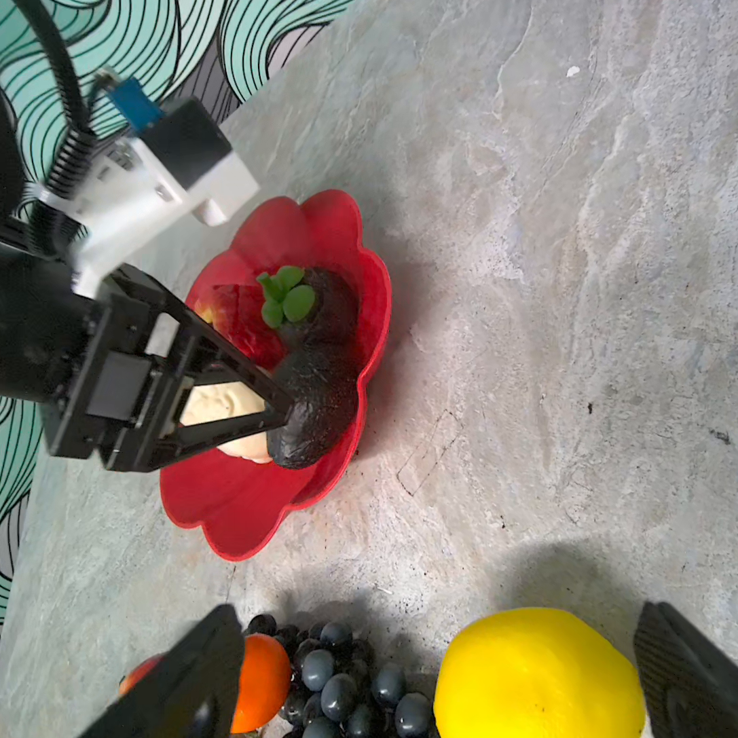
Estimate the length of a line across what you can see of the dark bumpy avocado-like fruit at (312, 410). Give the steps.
Real size ≈ 7.6 cm
Opposite edges: (307, 466), (319, 344)
Size in pixels = √((319 − 307)² + (466 − 344)²) = 123 px
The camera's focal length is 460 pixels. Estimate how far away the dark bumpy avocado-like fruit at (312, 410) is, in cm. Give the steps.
Depth = focal length × real size / size in pixels = 460 × 7.6 / 123 = 28.4 cm
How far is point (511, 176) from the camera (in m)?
0.309
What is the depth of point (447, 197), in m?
0.337
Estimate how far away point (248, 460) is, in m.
0.363
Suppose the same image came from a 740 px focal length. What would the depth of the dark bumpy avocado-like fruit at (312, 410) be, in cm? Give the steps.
Depth = focal length × real size / size in pixels = 740 × 7.6 / 123 = 45.7 cm
